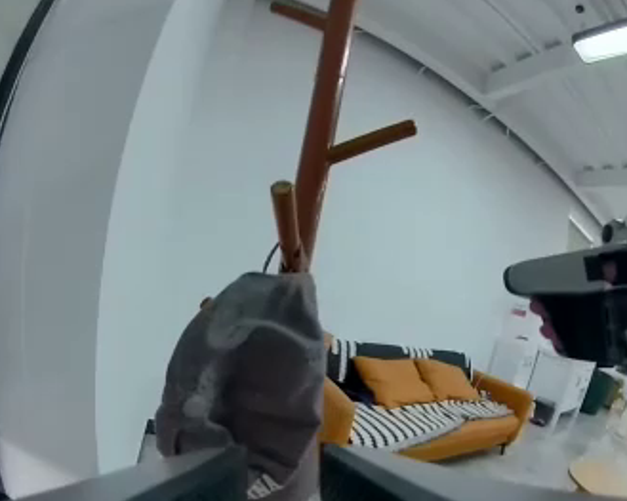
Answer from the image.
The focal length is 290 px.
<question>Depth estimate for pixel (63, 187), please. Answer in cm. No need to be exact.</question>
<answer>38 cm</answer>
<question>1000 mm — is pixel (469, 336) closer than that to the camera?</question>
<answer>no</answer>
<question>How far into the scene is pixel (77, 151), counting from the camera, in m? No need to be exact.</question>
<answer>0.39 m</answer>
